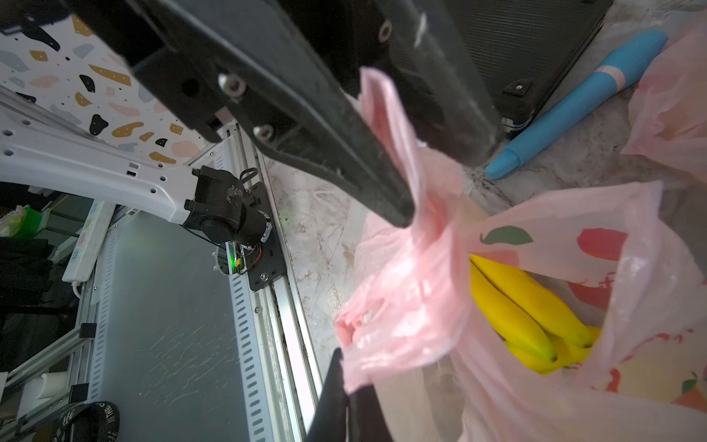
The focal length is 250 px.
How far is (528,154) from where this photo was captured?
0.316 metres

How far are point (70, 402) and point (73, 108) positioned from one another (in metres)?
0.534

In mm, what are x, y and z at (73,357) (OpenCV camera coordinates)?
(-617, 288, 553)

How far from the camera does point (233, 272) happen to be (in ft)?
1.507

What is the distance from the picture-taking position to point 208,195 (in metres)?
0.341

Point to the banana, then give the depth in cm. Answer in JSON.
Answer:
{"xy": [527, 302], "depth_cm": 22.7}

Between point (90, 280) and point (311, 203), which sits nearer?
point (311, 203)

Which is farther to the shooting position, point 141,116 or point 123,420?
point 141,116

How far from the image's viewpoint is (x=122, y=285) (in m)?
0.575

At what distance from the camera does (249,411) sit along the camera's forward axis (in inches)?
14.20

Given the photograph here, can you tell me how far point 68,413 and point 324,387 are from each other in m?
0.672

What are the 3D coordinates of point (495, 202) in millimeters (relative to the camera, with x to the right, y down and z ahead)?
(198, -21, 331)

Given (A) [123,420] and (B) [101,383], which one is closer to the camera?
(A) [123,420]

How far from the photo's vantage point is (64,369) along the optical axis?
55.6 centimetres

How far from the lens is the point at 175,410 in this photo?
0.407m

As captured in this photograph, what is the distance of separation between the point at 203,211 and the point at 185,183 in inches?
1.53

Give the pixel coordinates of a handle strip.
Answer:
(382, 114)

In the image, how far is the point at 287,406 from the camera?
1.127 feet

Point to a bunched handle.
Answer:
(382, 332)

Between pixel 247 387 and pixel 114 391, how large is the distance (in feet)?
1.039
